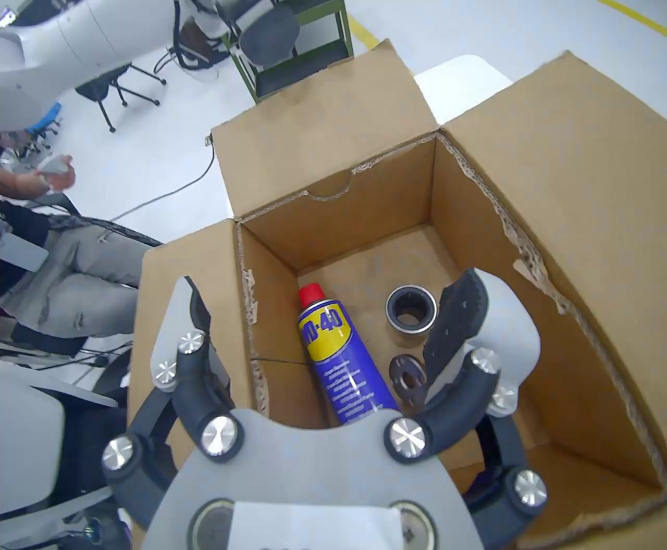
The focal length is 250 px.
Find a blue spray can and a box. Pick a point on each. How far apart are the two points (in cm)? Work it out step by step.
Blue spray can: at (353, 383), depth ≈ 25.0 cm
Box: at (543, 188), depth ≈ 16.7 cm
Offset in the image plane ≈ 21.8 cm
Depth offset = 25.0 − 16.7 = 8.3 cm
Straight-line distance = √(offset in the image plane² + depth offset²) = √(21.8² + 8.3²) = 23.3 cm
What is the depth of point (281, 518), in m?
0.04
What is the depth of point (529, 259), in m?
0.17
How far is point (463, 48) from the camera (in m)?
1.43
